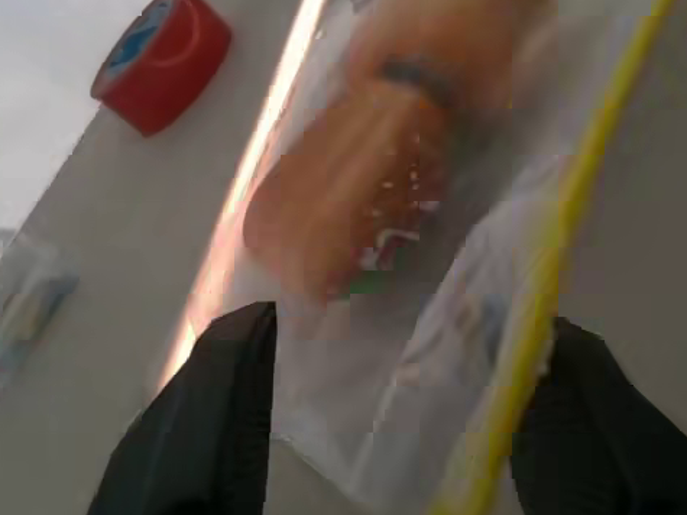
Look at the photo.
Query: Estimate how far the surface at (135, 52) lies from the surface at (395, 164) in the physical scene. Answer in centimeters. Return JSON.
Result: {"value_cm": 34.3}
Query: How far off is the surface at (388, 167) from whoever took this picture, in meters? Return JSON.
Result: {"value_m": 0.150}
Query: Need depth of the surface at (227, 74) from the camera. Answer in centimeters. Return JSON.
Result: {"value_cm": 40.2}
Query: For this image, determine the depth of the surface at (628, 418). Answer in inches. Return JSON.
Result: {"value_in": 2.7}
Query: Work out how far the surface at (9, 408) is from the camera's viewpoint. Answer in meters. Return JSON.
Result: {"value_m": 0.343}
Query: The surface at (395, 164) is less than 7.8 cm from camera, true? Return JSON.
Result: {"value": false}
